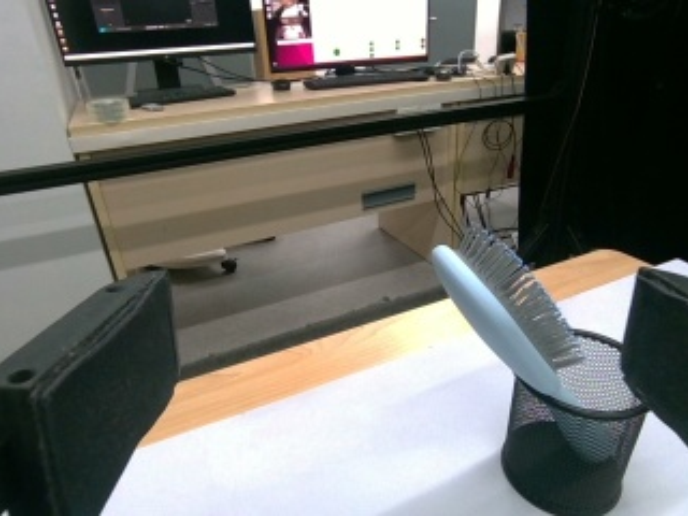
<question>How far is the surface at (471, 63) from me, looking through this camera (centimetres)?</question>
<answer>179.1cm</answer>
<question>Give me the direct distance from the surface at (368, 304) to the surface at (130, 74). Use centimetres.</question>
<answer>131.5cm</answer>
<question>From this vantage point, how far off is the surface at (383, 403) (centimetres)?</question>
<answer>42.4cm</answer>
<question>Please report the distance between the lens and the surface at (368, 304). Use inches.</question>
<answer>68.0in</answer>
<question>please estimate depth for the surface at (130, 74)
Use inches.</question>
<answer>73.3in</answer>
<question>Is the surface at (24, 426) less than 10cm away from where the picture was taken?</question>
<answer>yes</answer>
